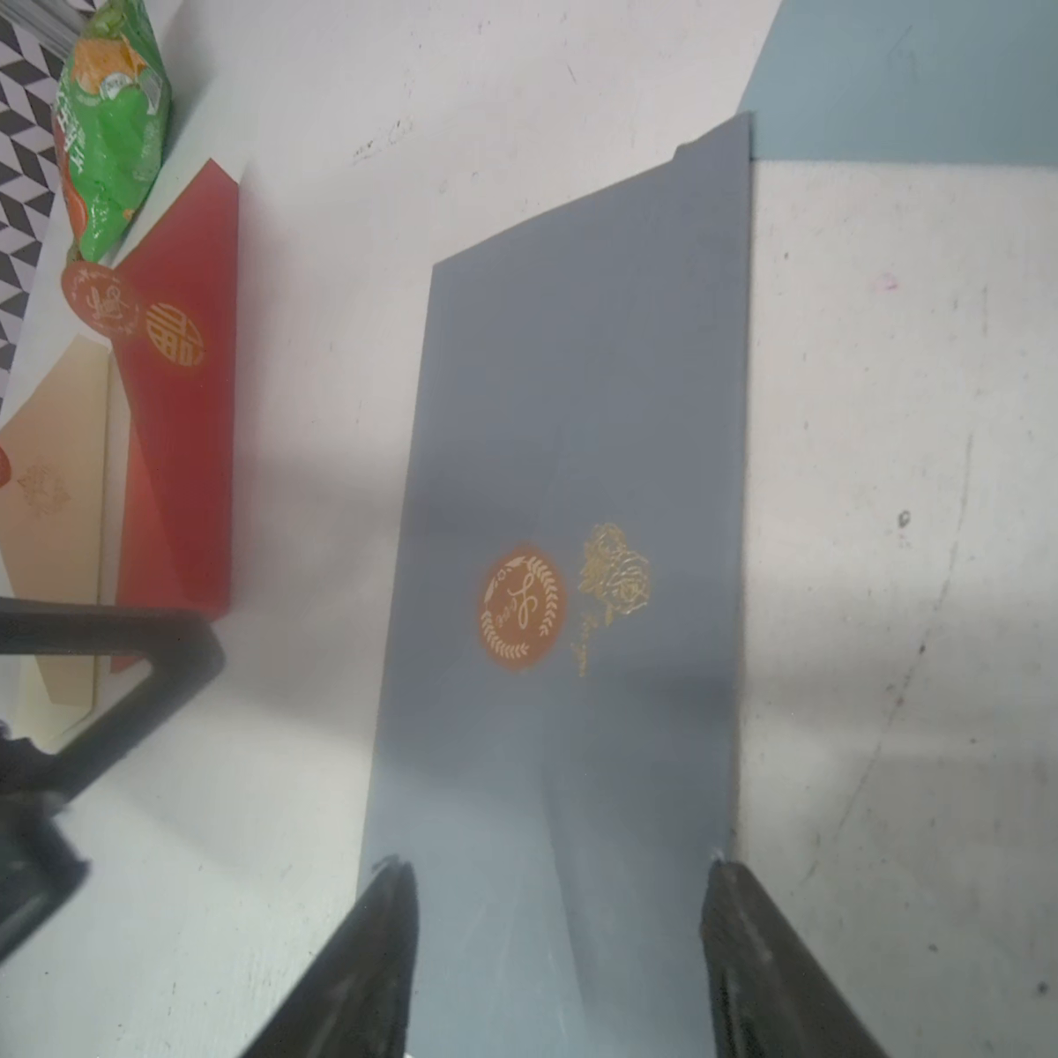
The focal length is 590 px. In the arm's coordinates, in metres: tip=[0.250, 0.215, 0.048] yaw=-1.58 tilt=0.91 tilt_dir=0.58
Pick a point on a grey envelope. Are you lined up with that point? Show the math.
Grey envelope: at (553, 780)
Spot straight below the gripper: (635, 849)
Gap right in the image ≈ -0.020 m
Gap up in the image ≈ 0.012 m
Image right, in the arm's axes = (cos(yaw), sin(yaw)) = (cos(-1.58), sin(-1.58)) = (-0.009, -1.000)
Image up, in the arm's axes = (-sin(yaw), cos(yaw)) = (1.000, -0.009)
Move = gap right × image right + gap up × image up = -0.020 × (-0.009, -1.000) + 0.012 × (1.000, -0.009) = (0.012, 0.020) m
Goal = tip + move = (0.250, 0.215) + (0.012, 0.020) = (0.262, 0.235) m
Distance to move = √(0.012² + 0.020²) = 0.023 m
Lined up (within 0.02 m)? 0.023 ≥ 0.02, so no
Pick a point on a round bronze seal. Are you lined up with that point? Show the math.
Round bronze seal: at (524, 600)
Spot straight below the gripper: (635, 849)
Gap right in the image ≈ -0.028 m
Gap up in the image ≈ 0.052 m
Image right, in the arm's axes = (cos(yaw), sin(yaw)) = (cos(-1.58), sin(-1.58)) = (-0.009, -1.000)
Image up, in the arm's axes = (-sin(yaw), cos(yaw)) = (1.000, -0.009)
Move = gap right × image right + gap up × image up = -0.028 × (-0.009, -1.000) + 0.052 × (1.000, -0.009) = (0.052, 0.028) m
Goal = tip + move = (0.250, 0.215) + (0.052, 0.028) = (0.302, 0.243) m
Distance to move = √(0.052² + 0.028²) = 0.059 m
Lined up (within 0.02 m)? 0.059 ≥ 0.02, so no
